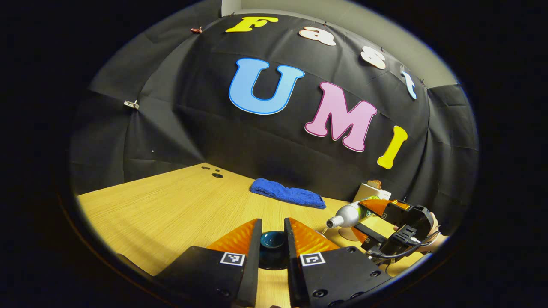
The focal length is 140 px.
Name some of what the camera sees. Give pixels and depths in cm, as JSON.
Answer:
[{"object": "small white box", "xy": [369, 191], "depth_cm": 67.9}, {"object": "teacup lid", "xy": [272, 240], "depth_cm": 10.8}, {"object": "table", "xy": [171, 205], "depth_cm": 24.5}, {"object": "folded blue cloth", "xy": [287, 194], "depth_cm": 63.4}]

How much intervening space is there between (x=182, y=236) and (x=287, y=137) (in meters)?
0.645

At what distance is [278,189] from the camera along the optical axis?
66.1cm

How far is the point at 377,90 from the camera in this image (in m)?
0.627

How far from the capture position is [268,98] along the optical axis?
638 mm

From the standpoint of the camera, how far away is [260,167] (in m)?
0.745

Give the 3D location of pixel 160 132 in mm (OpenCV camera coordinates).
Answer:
(-633, -153, 538)

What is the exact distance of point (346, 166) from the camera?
73.8cm

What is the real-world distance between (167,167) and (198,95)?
1.619 feet

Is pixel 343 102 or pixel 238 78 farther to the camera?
pixel 343 102

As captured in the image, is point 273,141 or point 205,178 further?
point 273,141

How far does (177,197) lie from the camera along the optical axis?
296 mm

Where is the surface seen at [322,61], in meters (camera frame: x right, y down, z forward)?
(0.271, -0.650, 0.600)

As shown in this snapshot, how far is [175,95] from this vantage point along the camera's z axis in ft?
1.735

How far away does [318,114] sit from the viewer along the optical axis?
67.0cm

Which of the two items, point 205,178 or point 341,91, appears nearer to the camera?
point 205,178

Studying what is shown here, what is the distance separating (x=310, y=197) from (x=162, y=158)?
860mm

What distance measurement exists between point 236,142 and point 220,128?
12.4 cm
